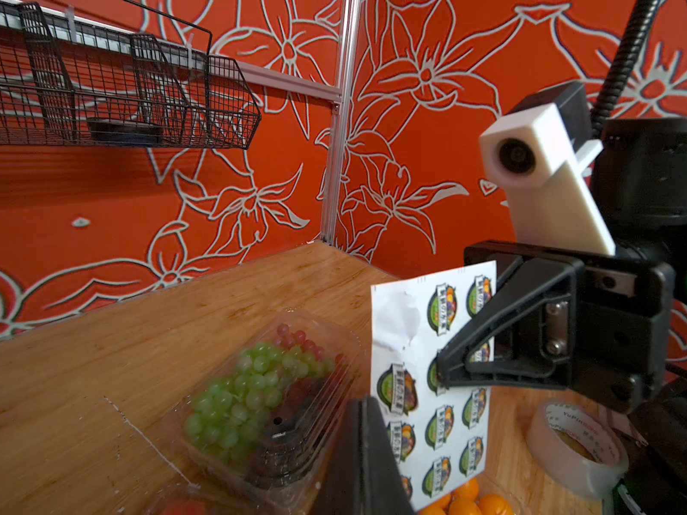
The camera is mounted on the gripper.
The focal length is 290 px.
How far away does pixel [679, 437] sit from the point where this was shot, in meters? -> 0.284 m.
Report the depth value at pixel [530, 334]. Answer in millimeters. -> 160 mm.
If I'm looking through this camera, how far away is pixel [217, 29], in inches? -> 20.6 in.
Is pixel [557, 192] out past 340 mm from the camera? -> No.
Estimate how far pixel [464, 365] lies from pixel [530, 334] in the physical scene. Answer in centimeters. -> 4.9 cm.
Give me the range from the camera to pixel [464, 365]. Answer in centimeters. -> 14.4 cm.
